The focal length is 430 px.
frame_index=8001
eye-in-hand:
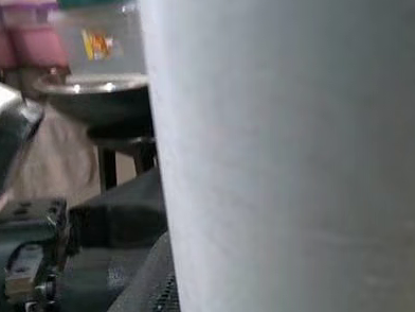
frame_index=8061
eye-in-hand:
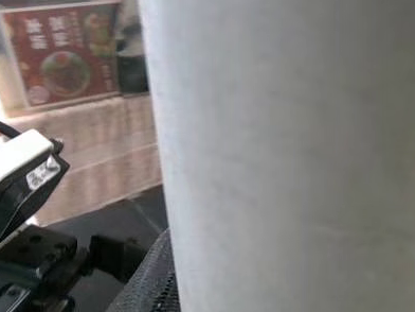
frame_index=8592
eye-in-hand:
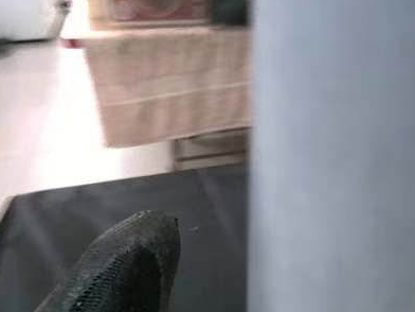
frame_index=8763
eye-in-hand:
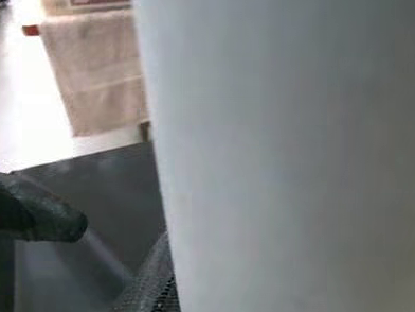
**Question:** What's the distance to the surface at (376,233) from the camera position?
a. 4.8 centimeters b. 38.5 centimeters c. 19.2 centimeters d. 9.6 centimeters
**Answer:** a

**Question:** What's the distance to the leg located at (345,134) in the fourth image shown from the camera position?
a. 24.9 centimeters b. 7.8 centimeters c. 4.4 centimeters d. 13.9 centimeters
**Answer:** c

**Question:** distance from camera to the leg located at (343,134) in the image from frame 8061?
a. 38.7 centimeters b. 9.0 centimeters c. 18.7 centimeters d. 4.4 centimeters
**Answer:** d

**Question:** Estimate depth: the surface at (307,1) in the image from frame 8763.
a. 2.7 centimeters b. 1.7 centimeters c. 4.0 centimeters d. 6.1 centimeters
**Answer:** c

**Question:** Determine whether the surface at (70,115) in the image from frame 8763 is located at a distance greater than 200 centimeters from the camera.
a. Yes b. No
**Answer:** b

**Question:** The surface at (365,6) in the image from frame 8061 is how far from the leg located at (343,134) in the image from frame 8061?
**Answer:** 1.2 centimeters

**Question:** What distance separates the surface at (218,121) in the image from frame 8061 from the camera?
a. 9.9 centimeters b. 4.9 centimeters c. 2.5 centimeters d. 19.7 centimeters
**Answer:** b

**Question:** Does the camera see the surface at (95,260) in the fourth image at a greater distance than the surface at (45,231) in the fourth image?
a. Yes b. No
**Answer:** a

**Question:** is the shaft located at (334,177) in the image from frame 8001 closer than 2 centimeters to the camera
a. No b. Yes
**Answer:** a

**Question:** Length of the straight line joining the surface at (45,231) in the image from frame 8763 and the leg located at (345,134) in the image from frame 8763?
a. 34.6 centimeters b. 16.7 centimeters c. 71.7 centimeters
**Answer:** b

